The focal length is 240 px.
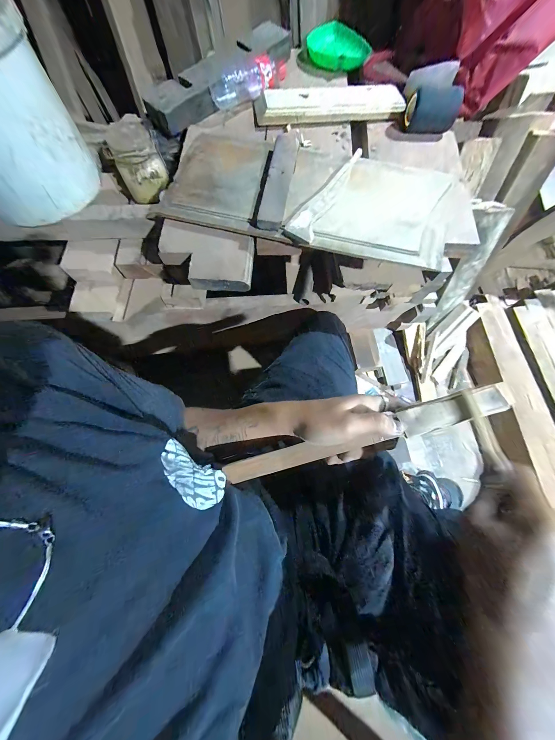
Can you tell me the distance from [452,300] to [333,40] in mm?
910

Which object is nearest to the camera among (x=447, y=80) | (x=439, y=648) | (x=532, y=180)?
(x=439, y=648)

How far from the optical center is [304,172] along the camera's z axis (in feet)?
1.623

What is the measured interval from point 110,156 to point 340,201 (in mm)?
539

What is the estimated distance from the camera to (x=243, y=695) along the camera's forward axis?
0.179 meters

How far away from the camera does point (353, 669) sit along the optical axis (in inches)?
10.58

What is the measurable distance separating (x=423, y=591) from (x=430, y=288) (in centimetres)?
64.0

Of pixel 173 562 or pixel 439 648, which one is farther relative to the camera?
pixel 439 648

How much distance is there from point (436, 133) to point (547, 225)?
717 mm

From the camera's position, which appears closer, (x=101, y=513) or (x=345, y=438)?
(x=101, y=513)

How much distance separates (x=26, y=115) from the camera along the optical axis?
1.373 ft

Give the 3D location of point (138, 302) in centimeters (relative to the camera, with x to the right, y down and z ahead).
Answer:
(-36.9, -17.8, 63.1)

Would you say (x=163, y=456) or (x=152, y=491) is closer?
(x=152, y=491)

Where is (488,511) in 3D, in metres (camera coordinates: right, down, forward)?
(0.185, 0.123, 0.208)

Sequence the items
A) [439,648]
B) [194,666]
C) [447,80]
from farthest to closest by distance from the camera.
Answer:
[447,80] → [439,648] → [194,666]

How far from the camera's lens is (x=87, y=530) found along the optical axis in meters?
0.155

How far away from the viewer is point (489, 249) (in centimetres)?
83.7

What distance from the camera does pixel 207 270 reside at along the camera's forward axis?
0.469 meters

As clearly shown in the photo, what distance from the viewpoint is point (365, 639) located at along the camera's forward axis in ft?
0.858

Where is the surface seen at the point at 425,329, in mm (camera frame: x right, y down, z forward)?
(637, -172, 1025)

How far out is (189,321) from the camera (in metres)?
0.717

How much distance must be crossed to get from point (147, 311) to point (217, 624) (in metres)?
0.660

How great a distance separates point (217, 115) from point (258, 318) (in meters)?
0.525
